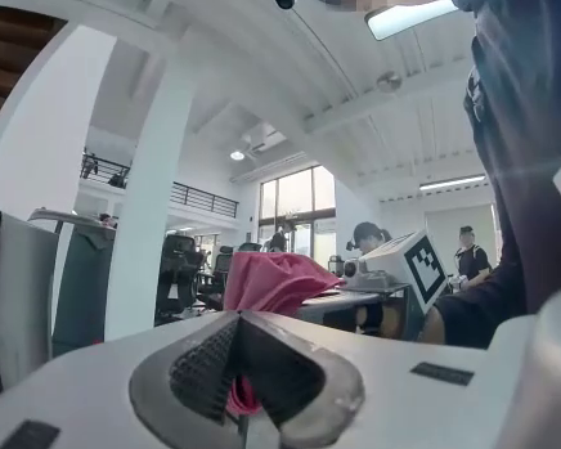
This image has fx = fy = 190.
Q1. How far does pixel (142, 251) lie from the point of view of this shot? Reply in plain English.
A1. Pixel (142, 251) is at a depth of 73 cm.

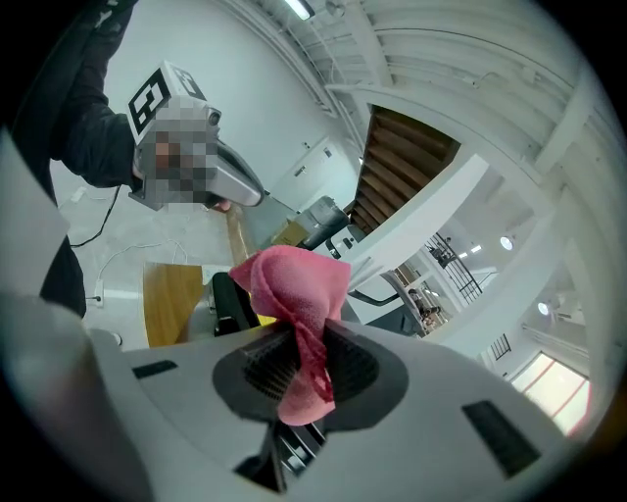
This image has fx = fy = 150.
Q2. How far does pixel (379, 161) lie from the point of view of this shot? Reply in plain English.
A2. Pixel (379, 161) is at a depth of 206 cm.

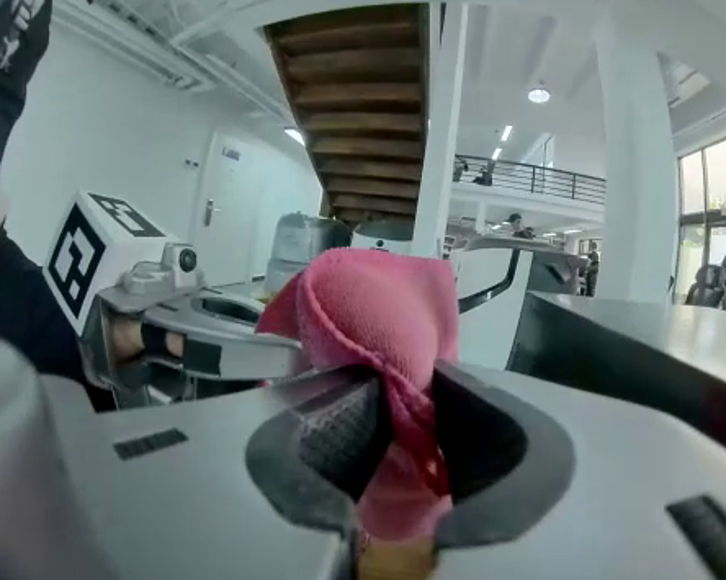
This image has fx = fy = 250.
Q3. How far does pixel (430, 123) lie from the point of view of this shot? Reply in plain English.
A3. Pixel (430, 123) is at a depth of 93 cm.

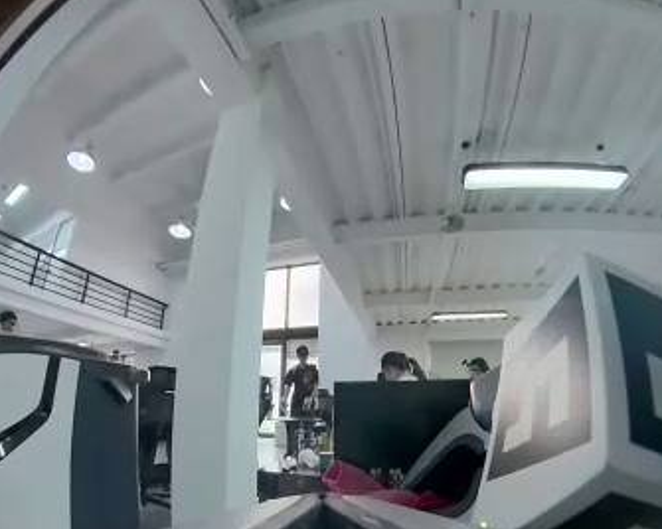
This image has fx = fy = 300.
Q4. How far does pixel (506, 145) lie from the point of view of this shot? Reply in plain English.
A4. Pixel (506, 145) is at a depth of 200 cm.

